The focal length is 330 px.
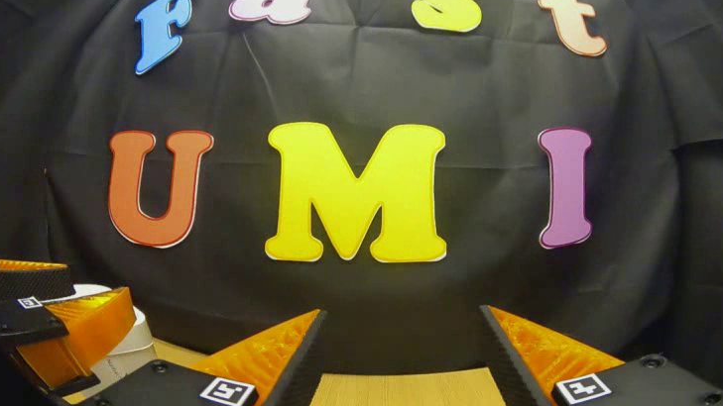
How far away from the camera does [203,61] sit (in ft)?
2.038

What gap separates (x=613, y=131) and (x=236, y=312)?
3.346 feet

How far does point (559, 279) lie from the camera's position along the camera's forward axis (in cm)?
58.8

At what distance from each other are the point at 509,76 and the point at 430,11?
0.928ft

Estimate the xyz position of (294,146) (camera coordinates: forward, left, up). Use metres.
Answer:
(0.604, 0.134, 0.124)

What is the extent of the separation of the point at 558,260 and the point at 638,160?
39.1 cm

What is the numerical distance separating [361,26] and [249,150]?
1.380 ft

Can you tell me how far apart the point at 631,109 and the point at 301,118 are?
33.95 inches

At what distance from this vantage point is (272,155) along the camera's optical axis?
0.609 meters

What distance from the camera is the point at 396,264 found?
59.0cm

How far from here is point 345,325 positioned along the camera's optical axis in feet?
1.992

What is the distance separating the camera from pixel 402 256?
586 mm

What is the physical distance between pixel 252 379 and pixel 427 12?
33.74 inches

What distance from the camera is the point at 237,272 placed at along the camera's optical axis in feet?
1.989

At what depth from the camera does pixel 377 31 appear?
646mm

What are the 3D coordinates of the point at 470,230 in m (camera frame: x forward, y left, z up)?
(0.586, -0.209, -0.063)

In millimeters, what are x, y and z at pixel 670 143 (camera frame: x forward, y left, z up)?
(570, -885, 168)

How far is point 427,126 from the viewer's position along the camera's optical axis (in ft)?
1.977
